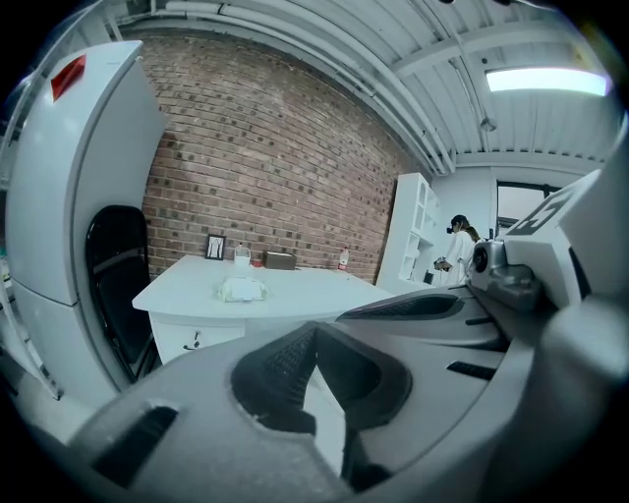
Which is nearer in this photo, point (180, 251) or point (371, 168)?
point (180, 251)

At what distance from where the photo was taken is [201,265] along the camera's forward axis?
25.51 inches

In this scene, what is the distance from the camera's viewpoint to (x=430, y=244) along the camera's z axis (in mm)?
1775

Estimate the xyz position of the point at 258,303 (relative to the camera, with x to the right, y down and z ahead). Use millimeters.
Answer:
(-191, 187, 477)

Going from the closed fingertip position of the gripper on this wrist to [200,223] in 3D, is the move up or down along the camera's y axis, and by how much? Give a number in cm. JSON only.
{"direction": "up", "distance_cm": 20.3}

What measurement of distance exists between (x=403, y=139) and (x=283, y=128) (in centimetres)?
172.7

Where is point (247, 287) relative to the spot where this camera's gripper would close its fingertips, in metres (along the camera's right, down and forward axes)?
(-0.226, 0.072, 0.340)

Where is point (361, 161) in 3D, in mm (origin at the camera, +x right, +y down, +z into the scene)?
(443, -830, 1258)

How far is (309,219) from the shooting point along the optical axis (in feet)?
3.623

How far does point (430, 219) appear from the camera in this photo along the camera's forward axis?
64.93 inches

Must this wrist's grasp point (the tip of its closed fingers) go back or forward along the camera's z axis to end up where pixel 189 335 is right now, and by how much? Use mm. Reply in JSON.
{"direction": "forward", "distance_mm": 234}

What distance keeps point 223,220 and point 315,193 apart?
26.67 inches

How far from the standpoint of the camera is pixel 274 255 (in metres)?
0.893

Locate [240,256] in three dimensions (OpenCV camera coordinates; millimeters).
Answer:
(-423, 47, 796)

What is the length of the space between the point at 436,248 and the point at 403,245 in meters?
1.077

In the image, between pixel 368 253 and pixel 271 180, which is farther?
pixel 368 253

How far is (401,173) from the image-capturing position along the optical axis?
1624mm

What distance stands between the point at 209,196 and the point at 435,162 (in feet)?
9.284

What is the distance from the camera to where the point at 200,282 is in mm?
487

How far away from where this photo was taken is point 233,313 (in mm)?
386

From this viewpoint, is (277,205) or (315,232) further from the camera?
(315,232)

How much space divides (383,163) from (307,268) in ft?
4.609

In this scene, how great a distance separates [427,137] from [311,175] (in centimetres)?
174.3

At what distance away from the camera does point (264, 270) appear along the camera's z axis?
844 mm

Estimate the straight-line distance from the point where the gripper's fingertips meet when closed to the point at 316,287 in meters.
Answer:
0.671

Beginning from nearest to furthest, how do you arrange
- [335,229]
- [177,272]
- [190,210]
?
[177,272], [190,210], [335,229]

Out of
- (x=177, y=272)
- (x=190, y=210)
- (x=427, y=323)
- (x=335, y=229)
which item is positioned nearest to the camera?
(x=427, y=323)
